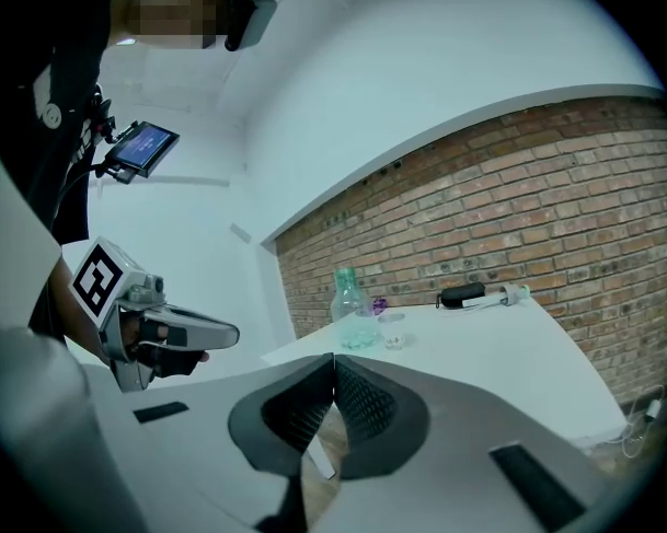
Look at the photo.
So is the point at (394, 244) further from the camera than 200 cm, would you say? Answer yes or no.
No.

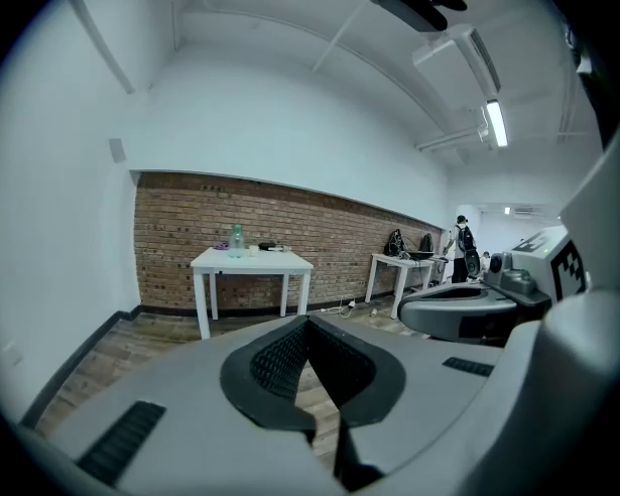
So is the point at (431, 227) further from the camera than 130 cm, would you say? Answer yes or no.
Yes.

